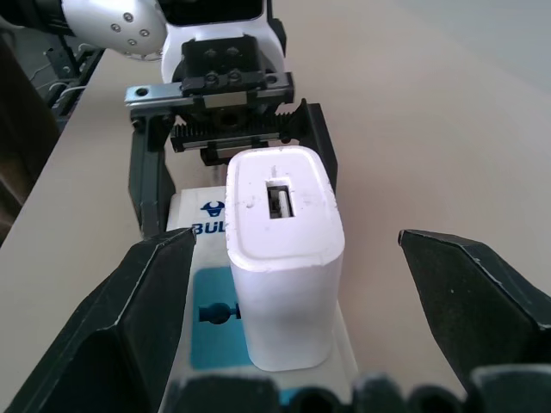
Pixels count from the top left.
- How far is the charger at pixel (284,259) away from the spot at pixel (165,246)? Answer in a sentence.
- They're about 2.9 cm apart.
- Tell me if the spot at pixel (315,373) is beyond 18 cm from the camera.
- No
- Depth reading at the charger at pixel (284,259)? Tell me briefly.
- Roughly 7.4 cm from the viewpoint.
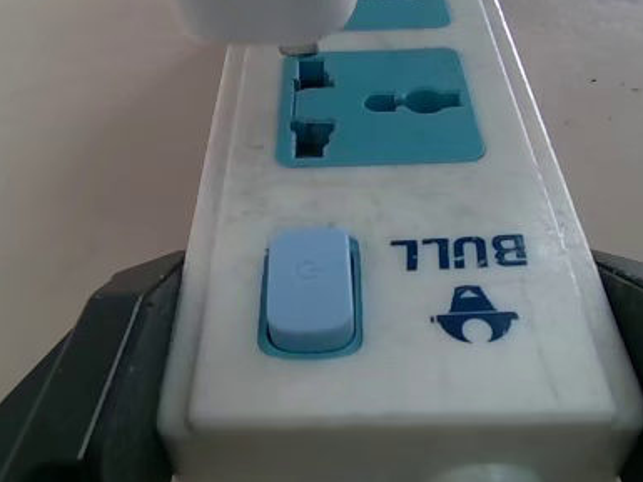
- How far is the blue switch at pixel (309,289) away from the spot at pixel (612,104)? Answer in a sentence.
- They're about 12.0 cm apart.
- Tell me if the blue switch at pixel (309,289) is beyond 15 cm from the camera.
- No
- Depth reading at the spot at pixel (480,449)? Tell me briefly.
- Roughly 7.7 cm from the viewpoint.
